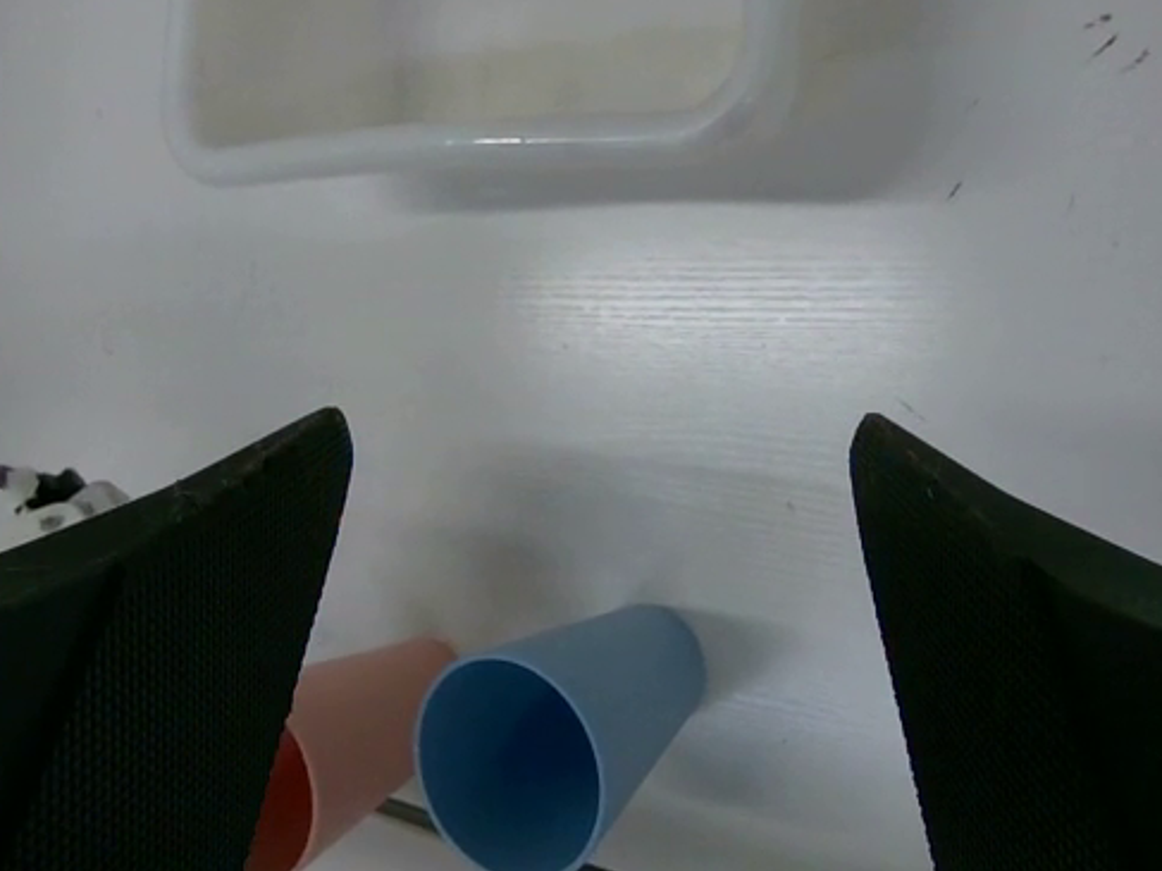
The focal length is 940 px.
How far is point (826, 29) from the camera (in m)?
0.434
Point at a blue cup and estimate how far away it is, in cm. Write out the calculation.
Pixel: (542, 733)
Edge pixels: (457, 848), (627, 609)
Apparent size = sqrt((627 - 457)^2 + (848 - 609)^2) = 293 px
True size: about 12.3 cm
Depth = focal length * true size / apparent size = 940 * 12.3 / 293 = 39.5 cm
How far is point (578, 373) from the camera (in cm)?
48.7
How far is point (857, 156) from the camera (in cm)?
42.6
